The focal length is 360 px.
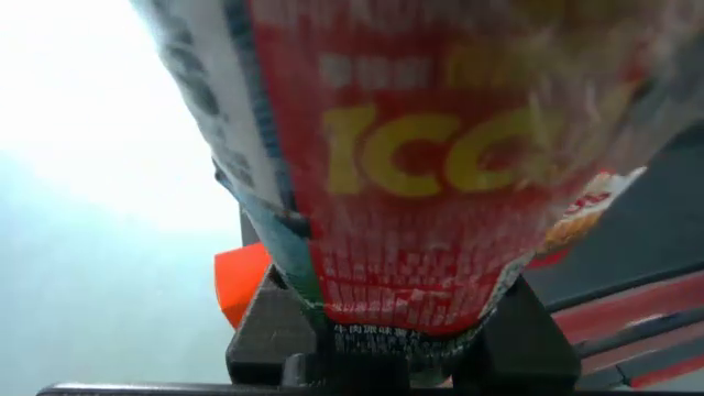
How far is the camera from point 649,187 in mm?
421

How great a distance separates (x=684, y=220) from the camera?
38.7 cm

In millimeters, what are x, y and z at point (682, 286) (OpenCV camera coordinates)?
(310, 78, 333)

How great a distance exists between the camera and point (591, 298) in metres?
0.317

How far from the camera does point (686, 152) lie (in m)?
0.470

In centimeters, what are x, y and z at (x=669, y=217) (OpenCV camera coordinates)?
(34.7, 1.5, 38.8)

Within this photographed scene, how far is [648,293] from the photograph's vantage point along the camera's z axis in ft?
1.066

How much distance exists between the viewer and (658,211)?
39.4 centimetres

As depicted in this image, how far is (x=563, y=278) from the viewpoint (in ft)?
1.084

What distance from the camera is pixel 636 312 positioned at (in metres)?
0.327

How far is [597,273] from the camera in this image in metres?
0.336
